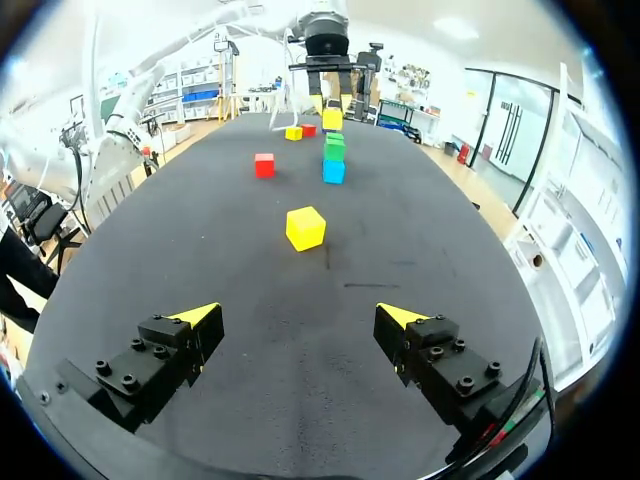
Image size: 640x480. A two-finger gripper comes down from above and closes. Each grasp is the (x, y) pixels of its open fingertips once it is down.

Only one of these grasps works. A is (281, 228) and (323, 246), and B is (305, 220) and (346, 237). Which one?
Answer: A

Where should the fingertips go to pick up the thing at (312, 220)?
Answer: [[275, 244], [332, 227]]

